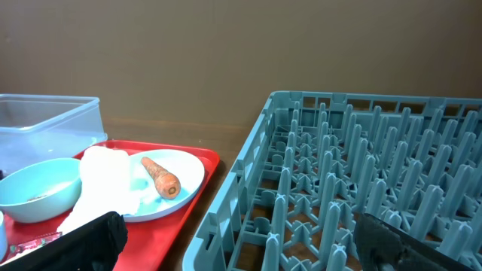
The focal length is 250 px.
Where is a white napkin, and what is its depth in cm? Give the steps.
Position in the image: (108, 196)
Endpoints: (82, 188), (138, 207)
Size in pixels = sqrt((138 - 82)^2 + (207 - 188)^2) = 59 px
True size ≈ 8.0 cm
Distance = focal length * true size / size in pixels = 250 * 8.0 / 59 = 33.9 cm
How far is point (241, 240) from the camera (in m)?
0.303
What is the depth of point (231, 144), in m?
0.556
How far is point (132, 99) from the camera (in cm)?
69.4
